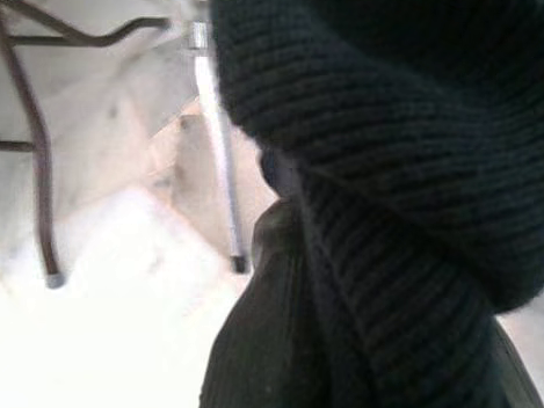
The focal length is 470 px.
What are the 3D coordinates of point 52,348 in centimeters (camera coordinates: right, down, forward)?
(-33.0, 22.0, 73.7)

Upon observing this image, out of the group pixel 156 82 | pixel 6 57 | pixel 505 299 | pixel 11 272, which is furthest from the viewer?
pixel 156 82

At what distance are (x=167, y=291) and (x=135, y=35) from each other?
1.821 ft

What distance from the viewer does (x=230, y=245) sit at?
2.474 feet

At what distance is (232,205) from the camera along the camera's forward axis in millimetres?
712

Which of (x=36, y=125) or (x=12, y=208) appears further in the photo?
(x=12, y=208)

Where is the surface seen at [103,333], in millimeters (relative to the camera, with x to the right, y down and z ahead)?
(-254, 198, 736)

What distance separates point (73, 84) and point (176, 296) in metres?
0.496

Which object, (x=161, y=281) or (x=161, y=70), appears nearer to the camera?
(x=161, y=281)

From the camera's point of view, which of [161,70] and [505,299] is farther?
[161,70]

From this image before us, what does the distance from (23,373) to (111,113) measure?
1.527 feet

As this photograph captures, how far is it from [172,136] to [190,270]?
257 mm

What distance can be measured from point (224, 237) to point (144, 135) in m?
0.259

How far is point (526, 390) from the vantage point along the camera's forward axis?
0.066 meters

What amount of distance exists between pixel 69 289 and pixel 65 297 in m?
0.013

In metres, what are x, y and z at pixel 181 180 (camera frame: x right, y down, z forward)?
(-0.152, -0.039, 0.820)

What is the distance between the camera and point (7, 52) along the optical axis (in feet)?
2.203

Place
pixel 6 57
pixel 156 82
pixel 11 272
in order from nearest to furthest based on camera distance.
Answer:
1. pixel 6 57
2. pixel 11 272
3. pixel 156 82

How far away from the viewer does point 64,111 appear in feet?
3.038

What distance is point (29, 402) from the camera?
71.2cm

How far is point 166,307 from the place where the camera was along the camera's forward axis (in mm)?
738

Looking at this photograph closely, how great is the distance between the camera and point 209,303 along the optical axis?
2.394 feet

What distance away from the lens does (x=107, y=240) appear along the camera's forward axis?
79.5 centimetres
